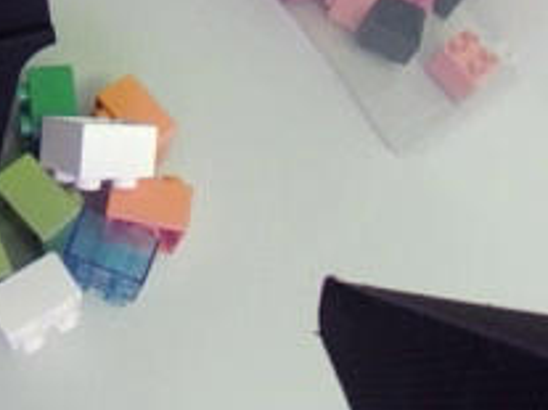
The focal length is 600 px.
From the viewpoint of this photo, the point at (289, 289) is 26.4 cm away.
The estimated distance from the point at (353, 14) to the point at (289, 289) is 13.5 cm.
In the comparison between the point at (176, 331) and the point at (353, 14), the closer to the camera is the point at (176, 331).
